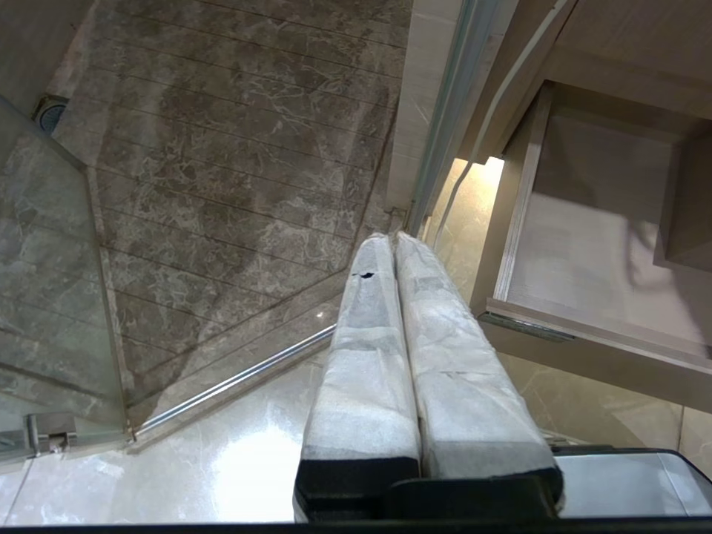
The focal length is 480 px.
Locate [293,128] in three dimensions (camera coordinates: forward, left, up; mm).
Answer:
(1041, 136, 297)

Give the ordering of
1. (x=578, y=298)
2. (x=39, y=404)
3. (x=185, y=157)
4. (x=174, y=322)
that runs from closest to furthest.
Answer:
(x=39, y=404) < (x=578, y=298) < (x=174, y=322) < (x=185, y=157)

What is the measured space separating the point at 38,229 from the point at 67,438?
0.331 metres

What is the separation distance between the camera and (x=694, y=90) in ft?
1.870

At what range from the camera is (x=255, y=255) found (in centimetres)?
95.1

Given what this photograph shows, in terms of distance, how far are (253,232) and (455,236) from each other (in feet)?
1.364

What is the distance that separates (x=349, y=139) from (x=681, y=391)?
29.31 inches

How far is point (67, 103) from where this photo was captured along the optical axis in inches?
41.06

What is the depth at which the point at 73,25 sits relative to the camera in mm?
1091

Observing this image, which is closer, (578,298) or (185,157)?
(578,298)

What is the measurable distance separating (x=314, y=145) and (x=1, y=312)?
63.8 cm

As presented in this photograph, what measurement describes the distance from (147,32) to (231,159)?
39.2 cm

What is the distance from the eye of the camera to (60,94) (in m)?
1.048

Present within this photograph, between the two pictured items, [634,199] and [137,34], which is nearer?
[634,199]

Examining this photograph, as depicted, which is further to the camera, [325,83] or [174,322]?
[325,83]

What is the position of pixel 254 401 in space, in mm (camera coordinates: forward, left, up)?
(886, 190, -251)

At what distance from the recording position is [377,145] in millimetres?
1041

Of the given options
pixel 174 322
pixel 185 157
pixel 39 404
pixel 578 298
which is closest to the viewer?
pixel 39 404

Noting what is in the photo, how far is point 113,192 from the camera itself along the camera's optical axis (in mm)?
981

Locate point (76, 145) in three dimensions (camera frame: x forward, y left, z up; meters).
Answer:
(1.011, 0.593, 0.256)

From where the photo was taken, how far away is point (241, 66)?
1079 millimetres

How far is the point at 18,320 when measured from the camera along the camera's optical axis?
0.654 metres

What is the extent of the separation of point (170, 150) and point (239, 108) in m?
0.173
